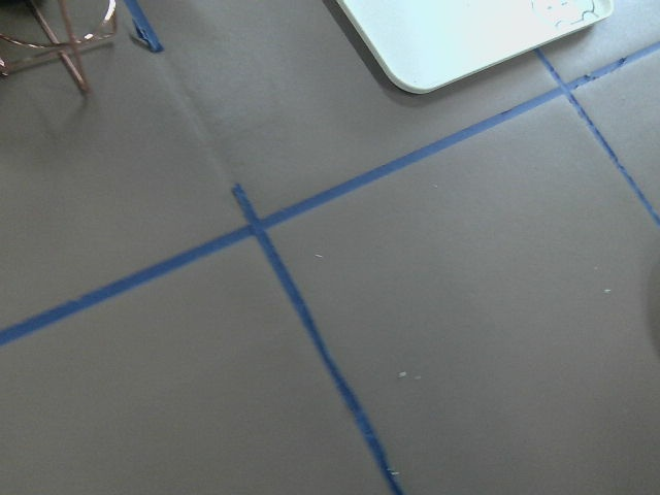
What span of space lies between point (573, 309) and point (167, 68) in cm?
41.8

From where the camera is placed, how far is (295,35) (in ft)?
1.48

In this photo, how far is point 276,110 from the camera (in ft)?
1.37

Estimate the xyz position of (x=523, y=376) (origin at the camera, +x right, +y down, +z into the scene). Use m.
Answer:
(0.163, 0.107, 0.404)

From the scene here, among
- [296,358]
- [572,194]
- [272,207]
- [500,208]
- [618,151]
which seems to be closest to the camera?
[296,358]

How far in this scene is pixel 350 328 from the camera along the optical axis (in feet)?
1.22

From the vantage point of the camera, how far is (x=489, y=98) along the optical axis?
50.1 centimetres

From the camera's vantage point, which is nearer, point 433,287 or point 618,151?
point 433,287

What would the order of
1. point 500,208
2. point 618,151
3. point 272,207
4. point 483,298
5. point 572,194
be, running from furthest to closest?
point 618,151 > point 572,194 > point 500,208 > point 483,298 > point 272,207

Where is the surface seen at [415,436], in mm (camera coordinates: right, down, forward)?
(63, 140, 360)

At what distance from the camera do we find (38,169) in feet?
1.12

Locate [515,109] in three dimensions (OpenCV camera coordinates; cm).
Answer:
(19.6, -14.9, 50.9)

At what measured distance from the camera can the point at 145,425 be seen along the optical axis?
0.31m

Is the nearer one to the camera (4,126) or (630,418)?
(4,126)

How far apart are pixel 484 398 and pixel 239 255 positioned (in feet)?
0.74

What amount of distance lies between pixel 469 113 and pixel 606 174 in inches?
6.75

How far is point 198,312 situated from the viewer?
0.34m

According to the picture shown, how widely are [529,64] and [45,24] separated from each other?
47.7 centimetres

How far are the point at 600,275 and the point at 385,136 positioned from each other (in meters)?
0.25

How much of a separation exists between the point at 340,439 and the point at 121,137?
0.916 feet

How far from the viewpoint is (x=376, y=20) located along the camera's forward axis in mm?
488

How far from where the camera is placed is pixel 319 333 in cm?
36.3
